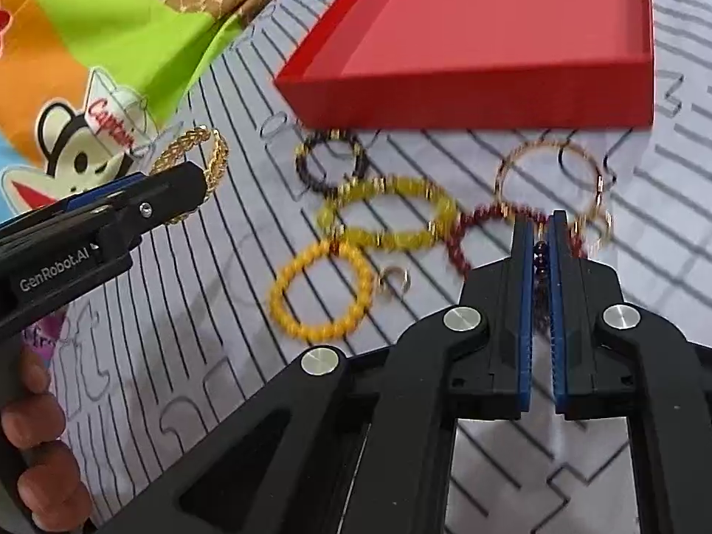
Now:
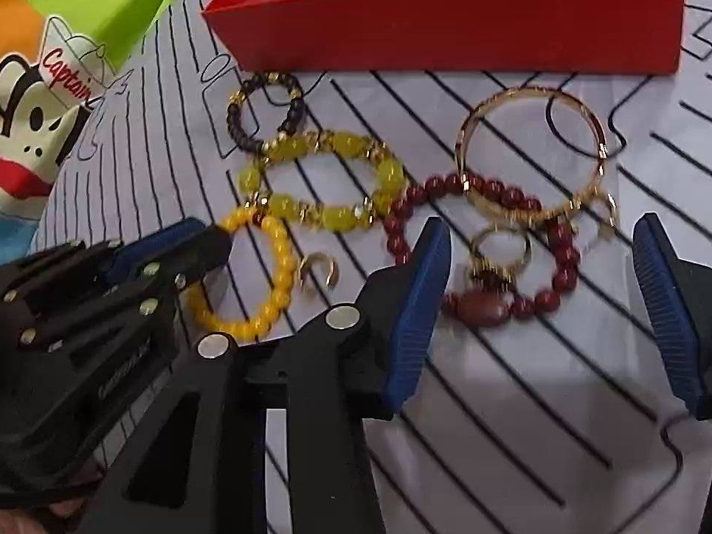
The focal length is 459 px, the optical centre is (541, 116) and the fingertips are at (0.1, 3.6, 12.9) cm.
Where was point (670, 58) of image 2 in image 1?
[646, 117]
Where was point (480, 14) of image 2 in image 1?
[508, 91]
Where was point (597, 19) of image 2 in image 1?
[592, 93]
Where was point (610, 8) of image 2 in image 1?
[601, 85]
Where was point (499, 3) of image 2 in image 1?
[521, 84]
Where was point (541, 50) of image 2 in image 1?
[551, 114]
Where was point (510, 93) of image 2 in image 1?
[531, 145]
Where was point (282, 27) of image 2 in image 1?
[343, 97]
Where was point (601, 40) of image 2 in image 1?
[595, 106]
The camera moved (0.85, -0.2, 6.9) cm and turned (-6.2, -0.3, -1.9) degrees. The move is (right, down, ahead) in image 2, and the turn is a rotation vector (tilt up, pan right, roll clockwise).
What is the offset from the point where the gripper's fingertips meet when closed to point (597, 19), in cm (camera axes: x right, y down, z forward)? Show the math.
In image 1: (592, 93)
Lens distortion: too large to triangulate
Depth ≈ 16.1 cm
Right of the camera = (x - centre x) * depth / focal length = (597 - 541) * 16.1 / 459 = 2.0 cm
Down from the camera = (y - centre y) * depth / focal length = (19 - 116) * 16.1 / 459 = -3.4 cm
Offset = (right, down, depth) - fingertips = (2.0, -3.4, 16.1) - (0.1, 3.6, 12.9) = (1.9, -7.0, 3.2) cm
If I closed now, would that point be between the fingertips? no
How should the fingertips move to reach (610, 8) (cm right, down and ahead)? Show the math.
In image 1: (601, 85)
Lens distortion: small
Without the rotation = (601, 85) rotated by (6.2, 0.3, 1.9) degrees = (606, 37)
Shift in y = 37 - 8 = 29 px
Pixels from centre = 37 - 116 = -79 px
Depth = (focal length * move down - pixels from centre * move ahead) / shift = (459 * (-0.2) - (-79) * 6.9) / 29 = (-91.8 - (-545.1)) / 29 = 453.3 / 29 = 15.6 cm
Right of the camera = (x - centre x) * depth / focal length = (610 - 541) * 15.6 / 459 = 2.3 cm
Down from the camera = (y - centre y) * depth / focal length = (8 - 116) * 15.6 / 459 = -3.7 cm
Offset = (right, down, depth) - fingertips = (2.3, -3.7, 15.6) - (0.1, 3.6, 12.9) = (2.2, -7.3, 2.7) cm
If I closed now, would that point be between the fingertips? no
